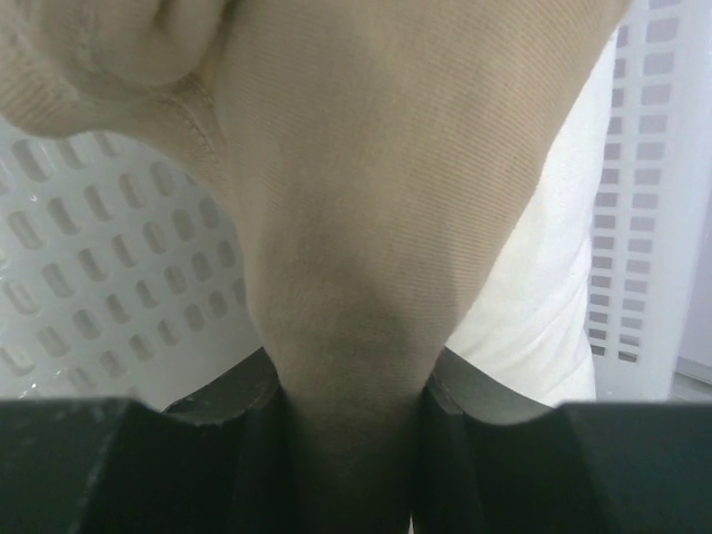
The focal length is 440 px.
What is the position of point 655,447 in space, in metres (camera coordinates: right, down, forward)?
(0.021, 0.012, 0.030)

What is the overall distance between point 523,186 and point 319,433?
6.5 centimetres

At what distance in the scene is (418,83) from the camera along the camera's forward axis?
0.245ft

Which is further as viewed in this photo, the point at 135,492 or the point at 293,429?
the point at 293,429

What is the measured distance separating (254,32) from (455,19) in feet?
0.11

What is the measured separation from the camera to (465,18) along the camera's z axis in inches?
2.73

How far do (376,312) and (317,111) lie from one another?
0.127 ft

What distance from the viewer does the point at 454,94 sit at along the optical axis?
0.07 metres

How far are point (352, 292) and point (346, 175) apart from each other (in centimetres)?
2.2

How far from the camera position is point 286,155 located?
0.265 ft

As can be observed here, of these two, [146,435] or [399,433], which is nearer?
[146,435]

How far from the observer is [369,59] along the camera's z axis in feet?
0.24

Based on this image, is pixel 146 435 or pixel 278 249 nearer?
pixel 146 435

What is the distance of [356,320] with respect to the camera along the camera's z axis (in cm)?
8.4

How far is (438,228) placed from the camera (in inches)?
3.23

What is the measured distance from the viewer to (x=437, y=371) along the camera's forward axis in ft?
0.30

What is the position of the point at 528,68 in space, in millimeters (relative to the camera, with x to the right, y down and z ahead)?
(30, -34, 73)

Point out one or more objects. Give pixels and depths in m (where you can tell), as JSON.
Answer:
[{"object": "tan t-shirt", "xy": [356, 224], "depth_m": 0.082}, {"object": "white t-shirt", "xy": [534, 300]}, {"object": "basket", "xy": [100, 256]}]
